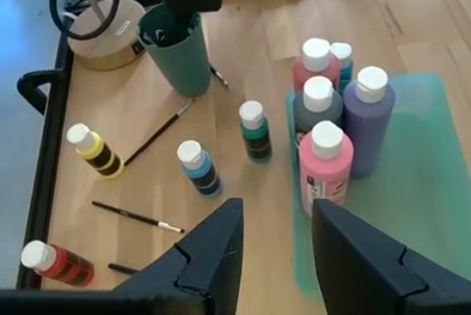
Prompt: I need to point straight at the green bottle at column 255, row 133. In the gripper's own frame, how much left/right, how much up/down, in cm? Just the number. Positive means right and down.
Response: 0.6, 8.4

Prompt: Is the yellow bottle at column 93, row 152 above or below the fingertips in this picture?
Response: above

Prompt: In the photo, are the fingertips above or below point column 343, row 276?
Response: above

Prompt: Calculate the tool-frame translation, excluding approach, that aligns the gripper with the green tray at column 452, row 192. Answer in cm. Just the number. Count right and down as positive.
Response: 23.7, 14.8

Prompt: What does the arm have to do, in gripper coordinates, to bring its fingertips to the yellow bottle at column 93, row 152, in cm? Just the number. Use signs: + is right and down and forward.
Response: -19.4, 11.5, 35.3

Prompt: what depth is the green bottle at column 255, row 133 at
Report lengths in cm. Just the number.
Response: 45.3

